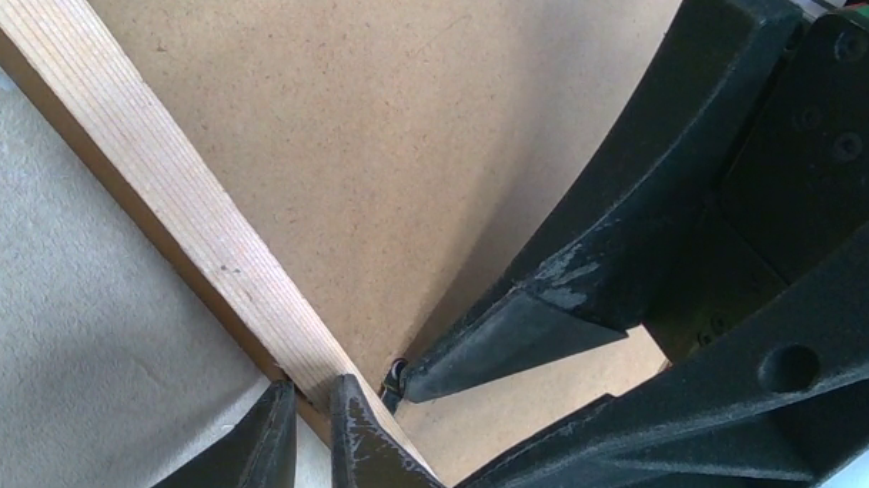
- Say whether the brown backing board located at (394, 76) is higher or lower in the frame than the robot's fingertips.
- higher
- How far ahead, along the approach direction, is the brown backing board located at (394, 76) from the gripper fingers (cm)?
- about 6.3 cm
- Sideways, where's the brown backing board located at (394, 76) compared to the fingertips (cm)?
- 2.0 cm right
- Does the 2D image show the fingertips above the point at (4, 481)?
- yes
